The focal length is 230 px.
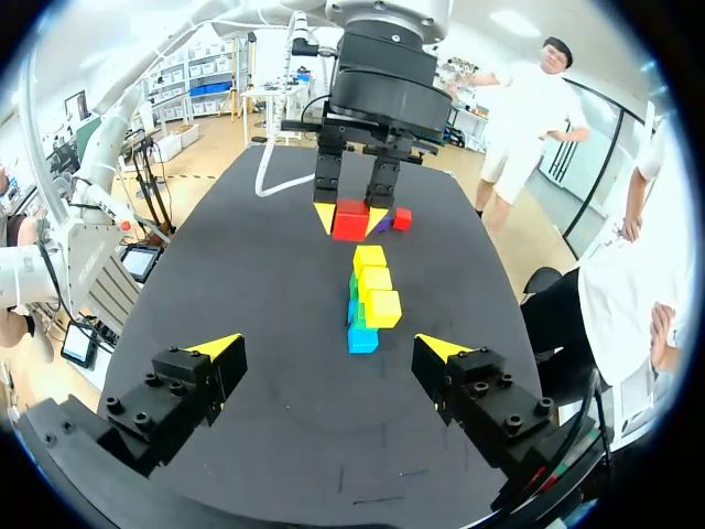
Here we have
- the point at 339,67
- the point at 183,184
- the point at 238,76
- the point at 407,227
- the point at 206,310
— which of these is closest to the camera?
the point at 339,67

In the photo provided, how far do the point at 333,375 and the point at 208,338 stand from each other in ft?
0.545

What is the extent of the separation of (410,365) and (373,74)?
300 mm

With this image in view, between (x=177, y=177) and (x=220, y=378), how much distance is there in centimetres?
252.6

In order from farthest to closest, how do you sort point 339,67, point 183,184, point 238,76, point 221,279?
point 238,76 > point 183,184 > point 221,279 > point 339,67

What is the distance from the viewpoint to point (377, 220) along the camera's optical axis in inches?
8.75

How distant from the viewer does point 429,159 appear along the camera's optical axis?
2742 mm

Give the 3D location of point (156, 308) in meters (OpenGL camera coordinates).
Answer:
(-0.272, -0.077, -0.267)

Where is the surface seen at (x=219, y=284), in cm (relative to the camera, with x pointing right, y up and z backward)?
(-17.6, -4.2, -31.5)

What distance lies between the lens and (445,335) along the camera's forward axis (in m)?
0.299

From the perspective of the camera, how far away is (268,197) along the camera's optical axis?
47.2 cm

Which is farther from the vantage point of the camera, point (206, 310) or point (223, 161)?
point (223, 161)

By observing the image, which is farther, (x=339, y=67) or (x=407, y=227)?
(x=407, y=227)

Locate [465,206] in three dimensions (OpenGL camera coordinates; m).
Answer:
(0.343, 0.135, -0.551)

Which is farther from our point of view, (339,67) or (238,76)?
(238,76)

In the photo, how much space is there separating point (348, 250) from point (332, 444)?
294 mm

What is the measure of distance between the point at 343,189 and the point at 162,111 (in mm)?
4129

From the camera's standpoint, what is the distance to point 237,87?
9.267 ft

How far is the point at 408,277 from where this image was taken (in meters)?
0.367

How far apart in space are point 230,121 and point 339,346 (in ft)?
13.279

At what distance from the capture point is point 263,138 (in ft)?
8.442

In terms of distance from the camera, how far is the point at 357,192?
52.1cm

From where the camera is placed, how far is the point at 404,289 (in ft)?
1.145
